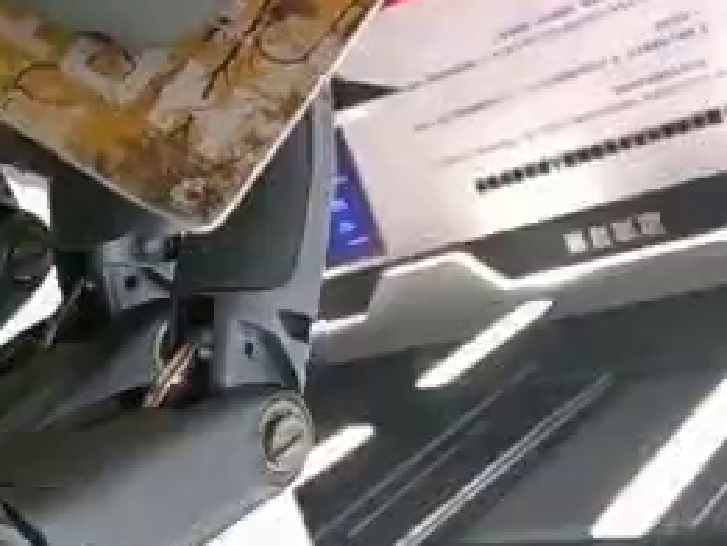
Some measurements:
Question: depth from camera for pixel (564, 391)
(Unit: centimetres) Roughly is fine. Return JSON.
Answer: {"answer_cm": 736}

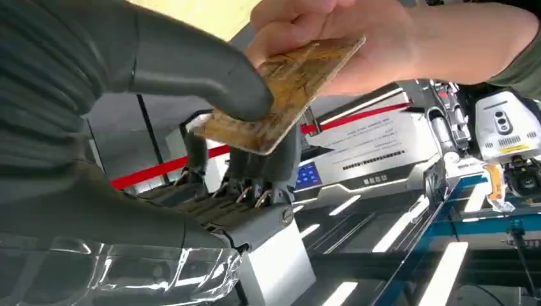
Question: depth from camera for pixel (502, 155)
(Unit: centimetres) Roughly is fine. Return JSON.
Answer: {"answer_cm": 147}

